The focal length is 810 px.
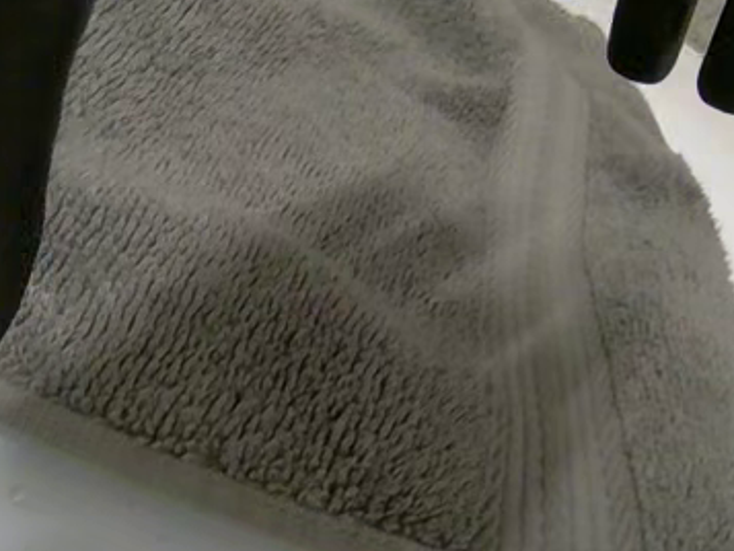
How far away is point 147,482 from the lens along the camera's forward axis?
14.8 cm

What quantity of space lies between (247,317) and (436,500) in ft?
0.191

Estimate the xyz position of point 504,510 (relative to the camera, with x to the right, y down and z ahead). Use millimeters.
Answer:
(31, 52, 179)

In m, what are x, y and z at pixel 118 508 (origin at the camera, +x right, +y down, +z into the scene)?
(-0.043, 0.041, 0.142)

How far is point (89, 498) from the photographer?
142 mm

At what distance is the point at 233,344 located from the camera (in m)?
0.178

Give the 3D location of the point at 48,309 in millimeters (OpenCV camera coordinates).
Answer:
(-64, 7, 166)

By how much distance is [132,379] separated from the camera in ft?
0.539

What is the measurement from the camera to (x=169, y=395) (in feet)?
0.541

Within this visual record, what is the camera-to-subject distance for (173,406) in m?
0.164

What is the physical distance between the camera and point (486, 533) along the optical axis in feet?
0.566

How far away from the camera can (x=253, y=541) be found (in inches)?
5.85

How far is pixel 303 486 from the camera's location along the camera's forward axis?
0.164 metres
